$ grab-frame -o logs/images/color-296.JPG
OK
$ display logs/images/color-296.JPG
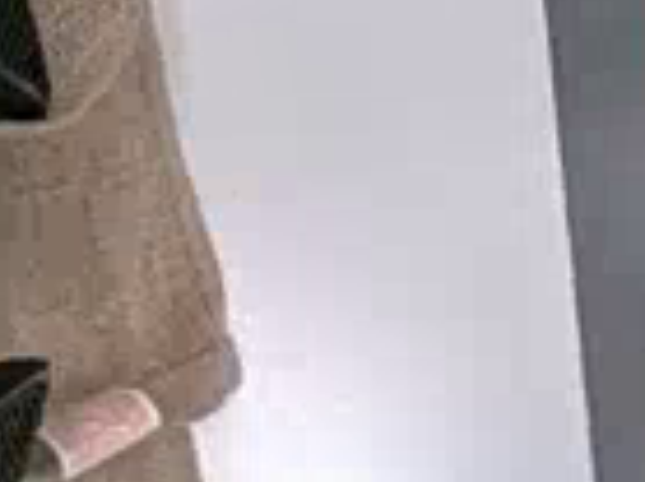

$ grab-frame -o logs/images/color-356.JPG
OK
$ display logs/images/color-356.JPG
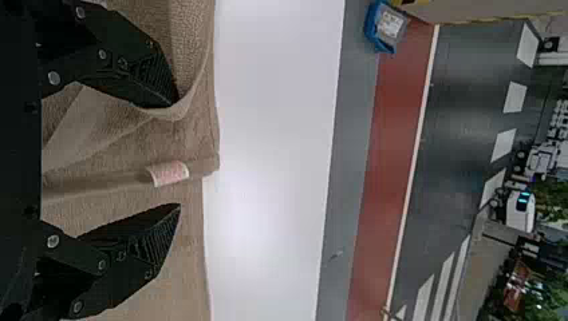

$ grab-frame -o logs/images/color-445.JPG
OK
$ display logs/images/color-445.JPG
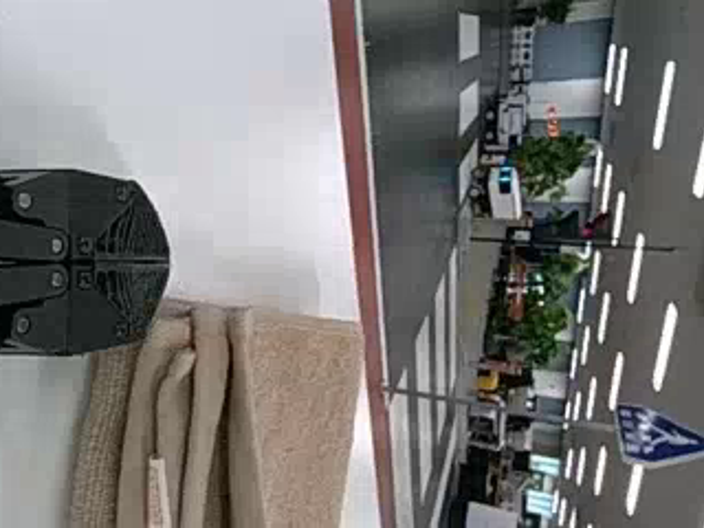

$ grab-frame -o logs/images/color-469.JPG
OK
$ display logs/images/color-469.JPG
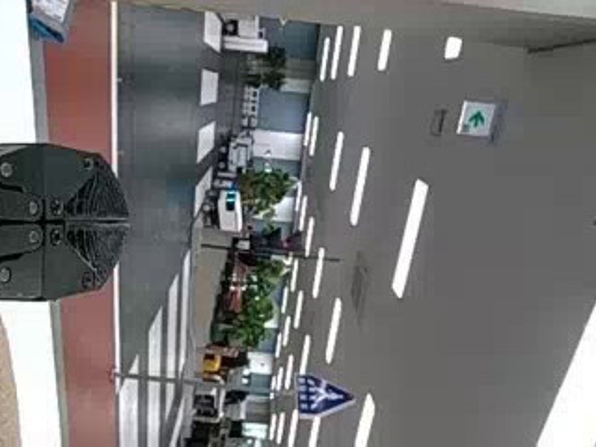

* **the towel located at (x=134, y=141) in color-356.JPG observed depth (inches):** 8.5
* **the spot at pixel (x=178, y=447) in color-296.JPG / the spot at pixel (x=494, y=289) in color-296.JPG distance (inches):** 6.0
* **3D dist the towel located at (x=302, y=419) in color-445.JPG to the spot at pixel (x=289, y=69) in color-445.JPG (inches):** 9.3
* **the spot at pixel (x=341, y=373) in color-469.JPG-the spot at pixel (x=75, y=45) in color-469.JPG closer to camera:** spot at pixel (x=75, y=45) in color-469.JPG
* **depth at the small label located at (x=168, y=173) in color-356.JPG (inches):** 8.7
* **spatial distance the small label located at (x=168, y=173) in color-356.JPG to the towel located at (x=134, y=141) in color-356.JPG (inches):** 1.3
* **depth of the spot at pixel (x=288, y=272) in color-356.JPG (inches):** 15.8
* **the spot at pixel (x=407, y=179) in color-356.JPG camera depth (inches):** 111.9
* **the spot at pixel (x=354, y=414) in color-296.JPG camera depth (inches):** 13.6
